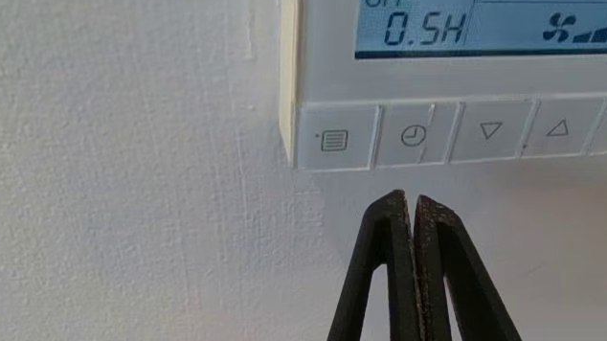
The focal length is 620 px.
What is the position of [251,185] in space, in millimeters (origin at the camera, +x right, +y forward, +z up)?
(-12, 145, -4)

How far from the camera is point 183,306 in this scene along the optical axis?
166 mm

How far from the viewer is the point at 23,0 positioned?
0.365 ft

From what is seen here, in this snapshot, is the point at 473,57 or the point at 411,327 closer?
the point at 411,327

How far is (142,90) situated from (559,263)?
13.2 cm

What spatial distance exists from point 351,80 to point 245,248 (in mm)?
62

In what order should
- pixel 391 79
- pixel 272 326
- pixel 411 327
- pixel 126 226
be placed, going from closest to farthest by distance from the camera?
pixel 411 327, pixel 391 79, pixel 126 226, pixel 272 326

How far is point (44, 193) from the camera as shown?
13.6 cm

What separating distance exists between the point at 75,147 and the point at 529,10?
9.1 cm

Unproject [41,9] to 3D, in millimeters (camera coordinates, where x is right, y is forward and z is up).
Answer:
(-44, 113, 27)

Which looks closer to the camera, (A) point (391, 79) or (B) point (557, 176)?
(A) point (391, 79)

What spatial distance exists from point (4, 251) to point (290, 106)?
7.6 cm

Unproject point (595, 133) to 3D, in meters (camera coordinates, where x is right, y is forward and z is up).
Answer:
(0.062, 0.129, 0.008)

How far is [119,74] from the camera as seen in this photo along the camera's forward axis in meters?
0.123

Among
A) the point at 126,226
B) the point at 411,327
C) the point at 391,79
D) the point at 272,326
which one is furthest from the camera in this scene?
the point at 272,326

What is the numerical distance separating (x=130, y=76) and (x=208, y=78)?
0.014 meters

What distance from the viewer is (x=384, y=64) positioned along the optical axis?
111 mm

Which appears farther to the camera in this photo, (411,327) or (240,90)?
(240,90)

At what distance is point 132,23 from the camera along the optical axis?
0.117 m

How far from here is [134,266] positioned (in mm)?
154

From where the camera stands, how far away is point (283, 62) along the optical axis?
11.7 cm

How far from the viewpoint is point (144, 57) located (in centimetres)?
12.1
